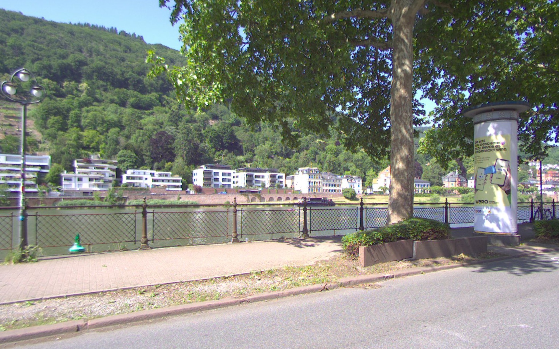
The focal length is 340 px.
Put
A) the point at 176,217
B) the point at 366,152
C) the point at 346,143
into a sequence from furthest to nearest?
the point at 346,143 > the point at 366,152 > the point at 176,217

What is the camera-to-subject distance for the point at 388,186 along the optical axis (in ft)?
29.7

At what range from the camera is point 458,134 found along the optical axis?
18552mm

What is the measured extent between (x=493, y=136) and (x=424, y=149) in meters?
11.8

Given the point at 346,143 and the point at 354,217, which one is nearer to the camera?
the point at 354,217

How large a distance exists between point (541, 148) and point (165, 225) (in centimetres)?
2270

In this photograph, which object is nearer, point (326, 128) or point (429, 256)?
point (429, 256)

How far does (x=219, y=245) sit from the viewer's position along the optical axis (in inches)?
356

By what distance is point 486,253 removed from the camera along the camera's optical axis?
8.74 meters

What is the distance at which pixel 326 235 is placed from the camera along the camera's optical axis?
448 inches

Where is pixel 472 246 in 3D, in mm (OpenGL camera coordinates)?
(5178, -1866, -9035)

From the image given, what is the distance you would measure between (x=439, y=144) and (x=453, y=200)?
24.4 feet

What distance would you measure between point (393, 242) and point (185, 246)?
202 inches

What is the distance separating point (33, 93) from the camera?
745 cm

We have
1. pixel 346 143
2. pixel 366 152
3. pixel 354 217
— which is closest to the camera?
pixel 354 217

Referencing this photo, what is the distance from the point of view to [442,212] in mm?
14949

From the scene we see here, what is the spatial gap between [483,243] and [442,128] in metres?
13.1

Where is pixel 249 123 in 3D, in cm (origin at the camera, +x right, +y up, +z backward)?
(-87, 144, -1011)

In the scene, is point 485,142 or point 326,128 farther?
point 326,128

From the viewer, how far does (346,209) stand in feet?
40.3

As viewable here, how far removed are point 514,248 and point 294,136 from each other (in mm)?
6960

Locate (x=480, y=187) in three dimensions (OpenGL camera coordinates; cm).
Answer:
(648, -42, -1098)

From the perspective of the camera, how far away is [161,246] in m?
8.85
